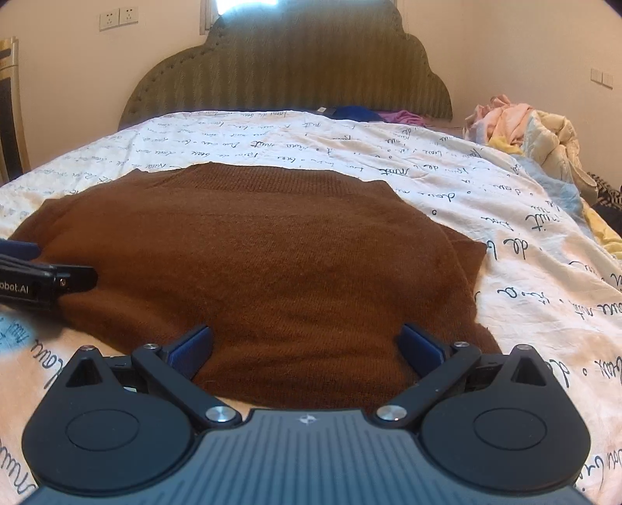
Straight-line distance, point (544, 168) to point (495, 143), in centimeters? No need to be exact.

16 centimeters

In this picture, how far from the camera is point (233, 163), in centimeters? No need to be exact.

39 centimeters

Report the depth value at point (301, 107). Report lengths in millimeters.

1244 millimeters

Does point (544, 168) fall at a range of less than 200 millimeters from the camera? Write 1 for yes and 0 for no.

0

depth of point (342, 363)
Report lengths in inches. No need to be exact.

5 inches

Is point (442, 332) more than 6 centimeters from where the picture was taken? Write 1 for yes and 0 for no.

1

